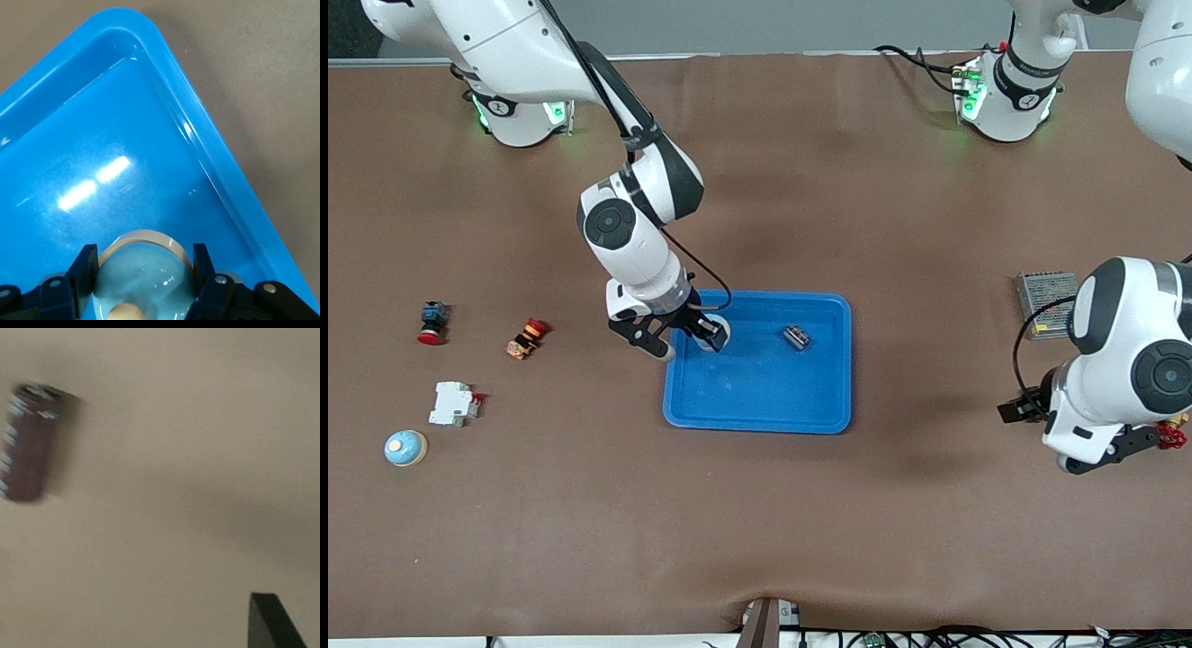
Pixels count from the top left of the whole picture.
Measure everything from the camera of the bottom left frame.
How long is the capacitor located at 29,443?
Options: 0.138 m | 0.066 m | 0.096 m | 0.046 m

0.066 m

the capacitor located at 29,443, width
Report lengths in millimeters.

27 mm

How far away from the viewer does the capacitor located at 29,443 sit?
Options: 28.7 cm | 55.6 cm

28.7 cm

